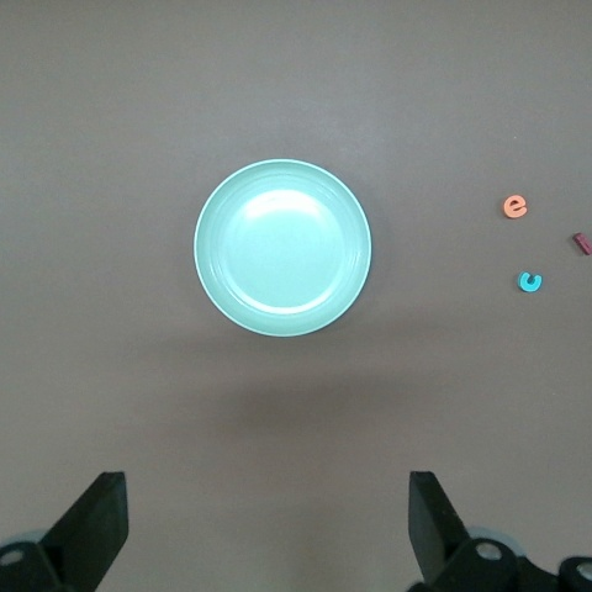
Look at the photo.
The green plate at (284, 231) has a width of 197 millimetres.
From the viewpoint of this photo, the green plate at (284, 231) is 548 millimetres away.
